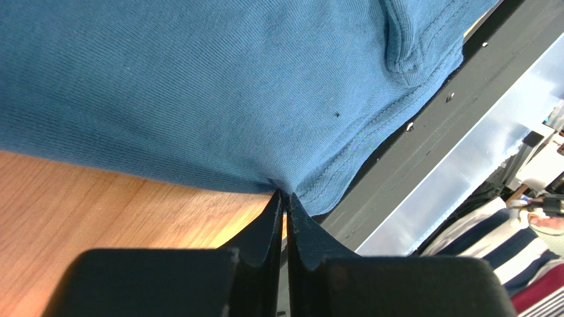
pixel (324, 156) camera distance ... 0.15 m
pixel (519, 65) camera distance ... 0.25 m
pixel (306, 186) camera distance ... 0.15 m
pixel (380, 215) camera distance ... 0.29 m
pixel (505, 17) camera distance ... 0.18 m
